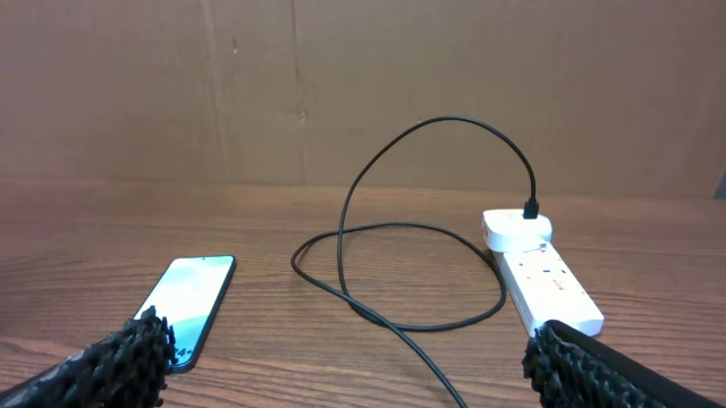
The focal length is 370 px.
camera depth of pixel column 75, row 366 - 6.6 centimetres.
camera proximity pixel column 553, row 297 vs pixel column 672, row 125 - Pixel column 553, row 297.
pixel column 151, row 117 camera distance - 63.7 centimetres.
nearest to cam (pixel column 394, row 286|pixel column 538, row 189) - Pixel column 394, row 286.
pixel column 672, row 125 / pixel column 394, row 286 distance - 49.7 centimetres.
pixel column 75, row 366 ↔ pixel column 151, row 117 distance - 67.5 centimetres.
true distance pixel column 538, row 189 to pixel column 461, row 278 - 29.3 centimetres.
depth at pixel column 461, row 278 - 40.4 centimetres.
